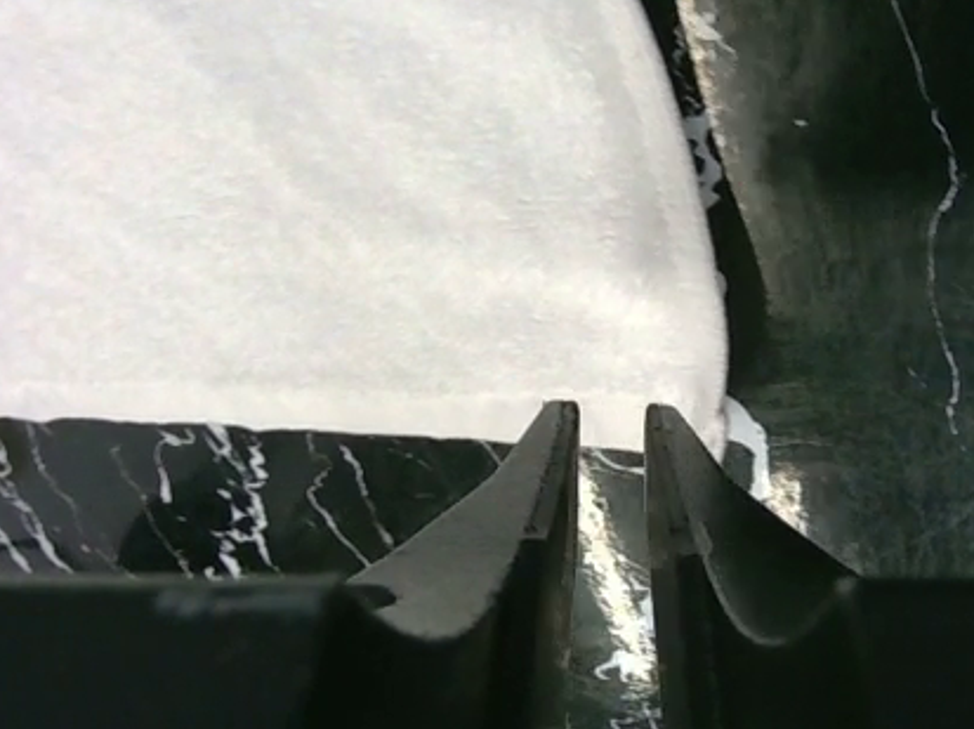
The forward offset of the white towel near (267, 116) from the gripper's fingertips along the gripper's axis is 8.7 cm.
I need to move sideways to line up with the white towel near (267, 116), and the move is 7.8 cm to the left.
